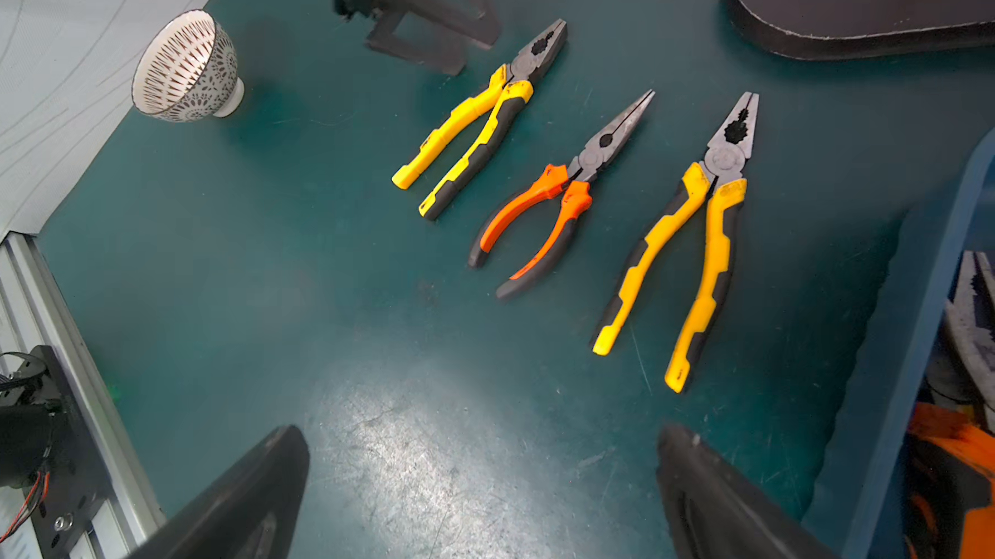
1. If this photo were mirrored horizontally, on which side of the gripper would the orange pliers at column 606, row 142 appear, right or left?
Left
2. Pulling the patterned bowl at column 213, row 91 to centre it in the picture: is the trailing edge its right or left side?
Left
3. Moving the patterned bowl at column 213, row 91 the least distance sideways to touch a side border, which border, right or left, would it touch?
Left
